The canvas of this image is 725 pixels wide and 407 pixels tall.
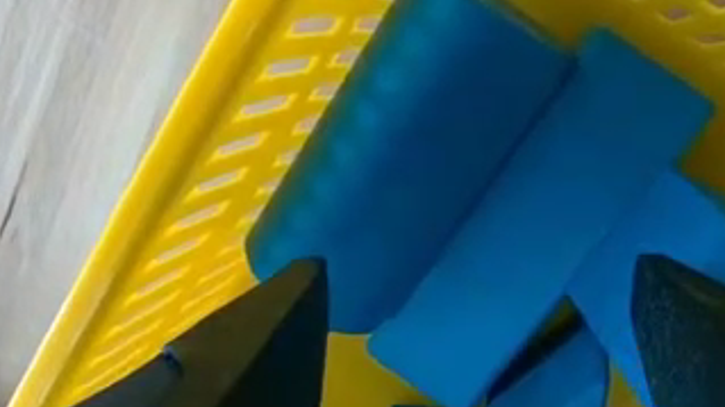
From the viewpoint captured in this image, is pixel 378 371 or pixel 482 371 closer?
pixel 482 371

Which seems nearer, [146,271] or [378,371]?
[146,271]

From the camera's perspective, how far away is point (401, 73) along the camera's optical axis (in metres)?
0.11

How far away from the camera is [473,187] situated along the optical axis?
0.12 m

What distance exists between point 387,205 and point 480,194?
1.6 cm

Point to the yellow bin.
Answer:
(371, 46)

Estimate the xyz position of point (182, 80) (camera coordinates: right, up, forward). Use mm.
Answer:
(-37, 26, 156)

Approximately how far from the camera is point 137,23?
155mm

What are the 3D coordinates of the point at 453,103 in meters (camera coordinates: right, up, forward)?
(0.014, 0.016, 0.114)

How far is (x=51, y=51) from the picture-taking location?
161mm

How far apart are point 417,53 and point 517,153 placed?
26 millimetres

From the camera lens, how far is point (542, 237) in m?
0.12

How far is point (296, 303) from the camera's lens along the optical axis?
89mm

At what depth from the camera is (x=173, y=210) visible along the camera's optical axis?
114 mm

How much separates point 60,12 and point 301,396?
10.8 centimetres

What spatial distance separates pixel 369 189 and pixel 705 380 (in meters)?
0.06

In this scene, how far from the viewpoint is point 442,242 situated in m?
0.13

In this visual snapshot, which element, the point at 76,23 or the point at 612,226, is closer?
the point at 612,226
